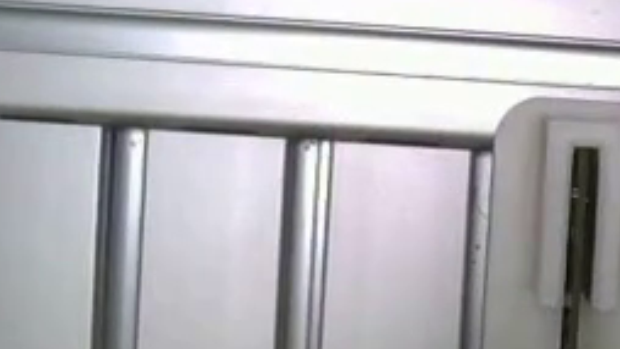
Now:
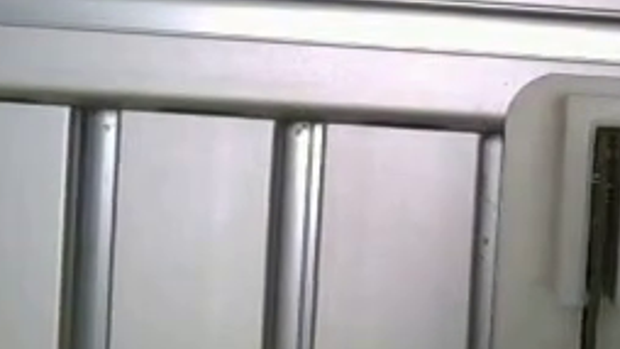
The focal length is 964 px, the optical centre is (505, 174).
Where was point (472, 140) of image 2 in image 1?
[464, 156]
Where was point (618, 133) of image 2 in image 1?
[594, 152]
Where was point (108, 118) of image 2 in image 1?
[135, 136]
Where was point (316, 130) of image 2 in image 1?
[323, 147]
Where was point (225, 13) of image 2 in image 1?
[241, 42]
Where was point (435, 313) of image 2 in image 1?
[431, 313]
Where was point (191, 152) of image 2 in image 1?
[210, 168]
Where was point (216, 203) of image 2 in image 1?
[233, 214]
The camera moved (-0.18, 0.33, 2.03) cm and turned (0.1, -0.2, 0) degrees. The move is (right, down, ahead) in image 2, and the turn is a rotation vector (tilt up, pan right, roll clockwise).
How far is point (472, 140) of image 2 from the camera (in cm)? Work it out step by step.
Same point in image 1: (464, 156)
Lens distortion: small
Without the rotation = (464, 156) rotated by (-0.1, 0.2, 0) degrees = (467, 158)
Parallax in y = 158 - 140 = 18 px
Pixels from centre = 158 - 174 = -16 px
Depth = (focal length * move down - pixels from centre * move ahead) / parallax = (964 * 0.33 - (-16) * 2.03) / 18 = (318.12 - (-32.48)) / 18 = 350.6 / 18 = 19.5 cm
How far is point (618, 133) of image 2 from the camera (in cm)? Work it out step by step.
Same point in image 1: (594, 152)
Lens distortion: small
Without the rotation = (594, 152) rotated by (-0.1, 0.2, 0) degrees = (597, 154)
Parallax in x = 597 - 618 = -21 px
Pixels from centre = 597 - 505 = 92 px
Depth = (focal length * move right - pixels from centre * move ahead) / parallax = (964 * (-0.18) - 92 * 2.03) / (-21) = (-173.52 - 186.76) / (-21) = -360.28 / (-21) = 17.2 cm
